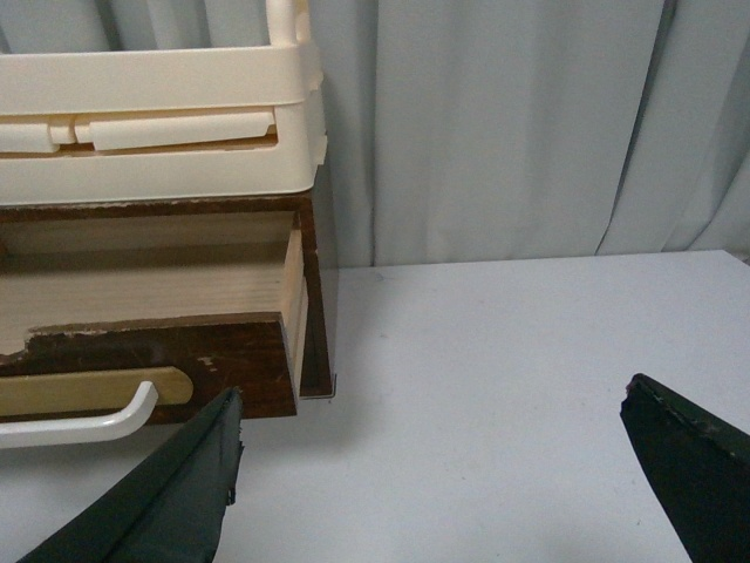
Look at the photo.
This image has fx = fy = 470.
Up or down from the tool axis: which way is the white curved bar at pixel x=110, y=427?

You'd move down.

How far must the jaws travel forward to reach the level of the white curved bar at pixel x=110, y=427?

10.3cm in the pointing direction.

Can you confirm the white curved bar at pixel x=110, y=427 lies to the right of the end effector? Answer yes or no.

no

